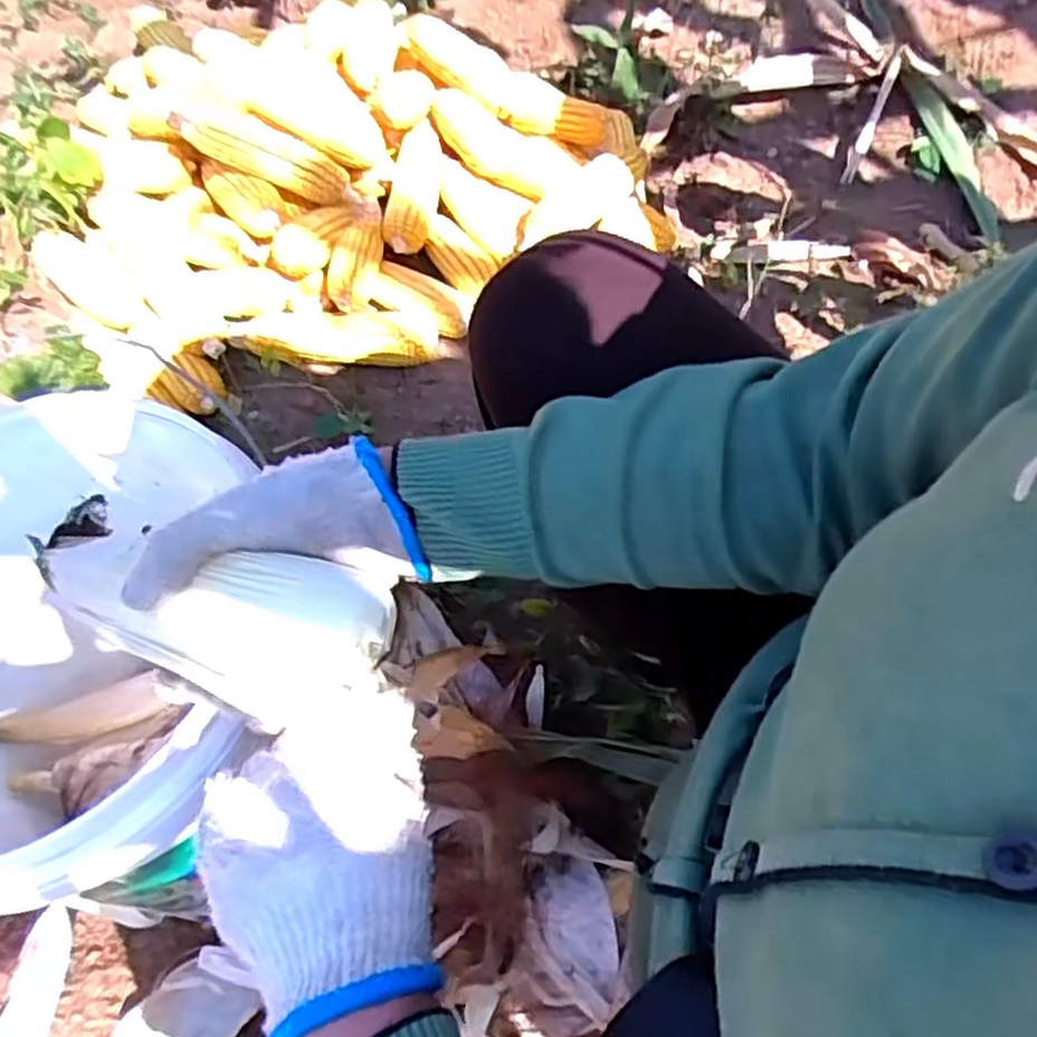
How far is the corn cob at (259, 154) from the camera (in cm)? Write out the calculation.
Edge pixels: (172, 113), (351, 192)
Actual span ≈ 20.9 cm
Span in the image = √((351 − 172)² + (192 − 113)²) = 196 px
Focal length ≈ 830 px
Distance = focal length × actual span ÷ span in the image = 830 × 20.9 ÷ 196 = 88.5 cm
